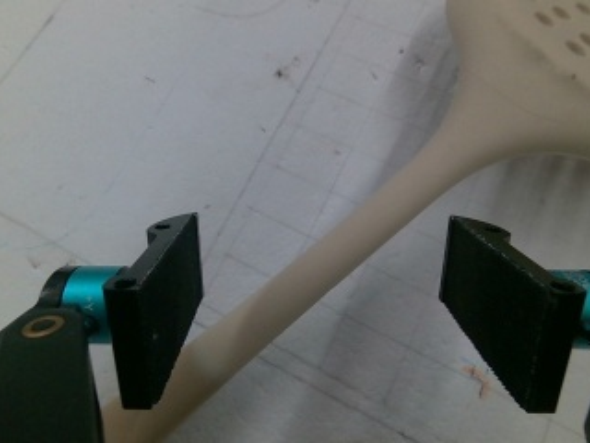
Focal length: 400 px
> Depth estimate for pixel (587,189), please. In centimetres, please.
14.8 centimetres
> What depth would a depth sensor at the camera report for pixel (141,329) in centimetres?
7.0 centimetres
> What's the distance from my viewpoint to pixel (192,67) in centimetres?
17.3 centimetres
